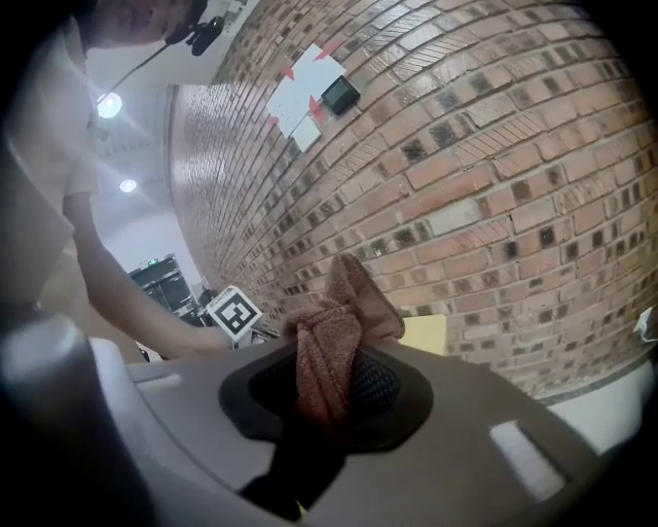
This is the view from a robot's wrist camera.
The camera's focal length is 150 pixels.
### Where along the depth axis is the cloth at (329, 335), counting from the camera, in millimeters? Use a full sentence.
The cloth at (329, 335) has a depth from the camera of 82 mm.

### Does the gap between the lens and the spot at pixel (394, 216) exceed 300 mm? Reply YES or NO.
YES.

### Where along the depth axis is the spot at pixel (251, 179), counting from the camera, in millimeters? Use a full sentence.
Seen from the camera, the spot at pixel (251, 179) lies at a depth of 678 mm.

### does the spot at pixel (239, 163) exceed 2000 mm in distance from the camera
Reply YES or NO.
NO.

